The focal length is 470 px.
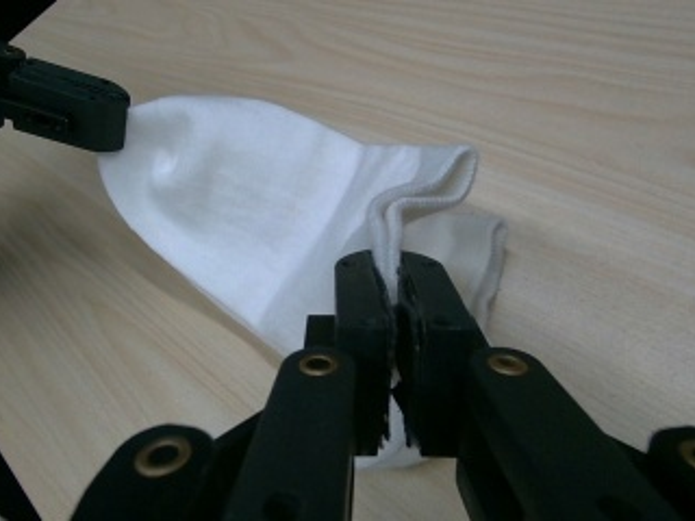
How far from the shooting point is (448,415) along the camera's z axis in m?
0.077

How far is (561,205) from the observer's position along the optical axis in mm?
176

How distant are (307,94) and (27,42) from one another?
29.8 cm

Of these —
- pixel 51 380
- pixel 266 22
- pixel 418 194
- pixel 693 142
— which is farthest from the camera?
pixel 266 22

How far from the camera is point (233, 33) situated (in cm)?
30.0

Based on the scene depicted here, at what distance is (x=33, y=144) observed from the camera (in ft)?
1.001

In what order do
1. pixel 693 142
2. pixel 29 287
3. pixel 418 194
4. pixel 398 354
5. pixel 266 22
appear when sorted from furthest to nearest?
pixel 266 22, pixel 29 287, pixel 693 142, pixel 418 194, pixel 398 354

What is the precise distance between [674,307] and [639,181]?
0.050 meters

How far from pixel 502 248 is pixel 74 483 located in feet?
0.602

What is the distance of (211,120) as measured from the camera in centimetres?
18.1

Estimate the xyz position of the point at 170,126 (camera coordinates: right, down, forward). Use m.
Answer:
(-0.070, -0.053, 0.185)

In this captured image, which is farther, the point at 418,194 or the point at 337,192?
the point at 337,192

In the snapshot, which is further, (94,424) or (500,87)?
(500,87)

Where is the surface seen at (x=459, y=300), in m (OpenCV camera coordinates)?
(0.020, 0.007, 0.084)

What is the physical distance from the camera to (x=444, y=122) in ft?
0.697

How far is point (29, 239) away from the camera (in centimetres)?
25.7

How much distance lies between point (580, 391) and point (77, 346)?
0.204m

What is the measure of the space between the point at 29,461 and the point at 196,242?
4.42 inches

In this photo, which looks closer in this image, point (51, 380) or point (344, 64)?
point (51, 380)

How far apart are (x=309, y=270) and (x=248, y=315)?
2.9cm

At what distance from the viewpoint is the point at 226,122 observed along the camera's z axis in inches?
7.09

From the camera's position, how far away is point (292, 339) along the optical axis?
0.555 ft

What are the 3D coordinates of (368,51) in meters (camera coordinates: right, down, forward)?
(0.011, -0.112, 0.252)
